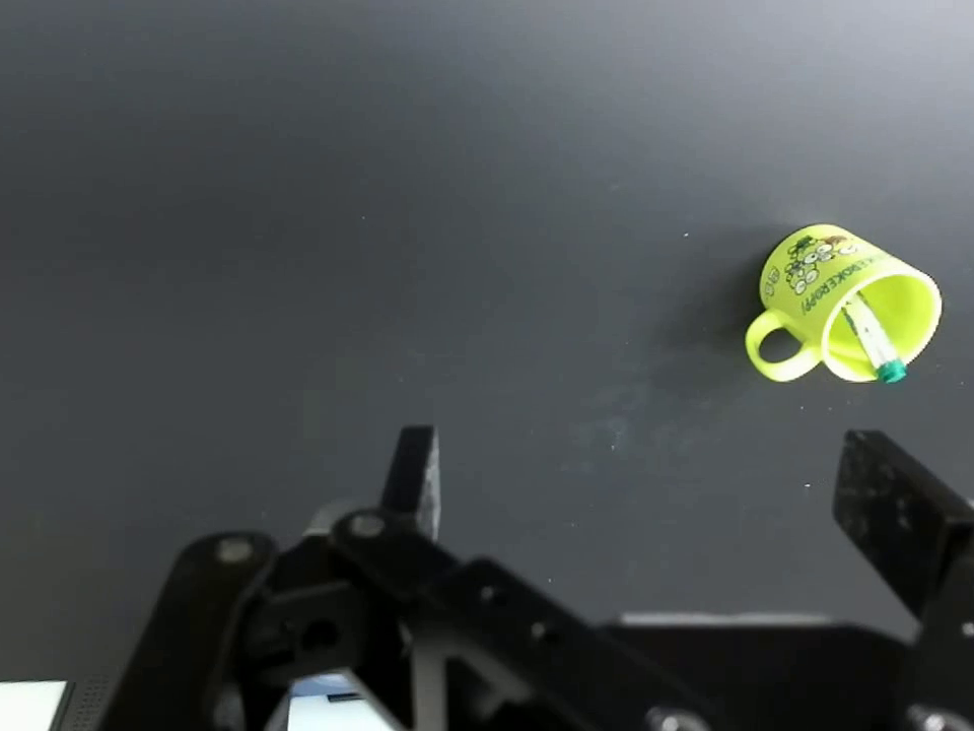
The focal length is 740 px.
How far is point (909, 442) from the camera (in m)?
0.716
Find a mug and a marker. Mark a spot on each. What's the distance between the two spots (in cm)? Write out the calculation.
Mug: pixel (808, 268), depth ≈ 54.1 cm
Marker: pixel (877, 338), depth ≈ 52.6 cm
Difference across the image ≈ 6.7 cm
Depth difference = 54.1 - 52.6 = 1.5 cm
Distance = √(difference across the image² + depth difference²) = √(6.7² + 1.5²) = 6.9 cm
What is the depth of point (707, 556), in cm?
74.3
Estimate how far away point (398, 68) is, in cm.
46.5
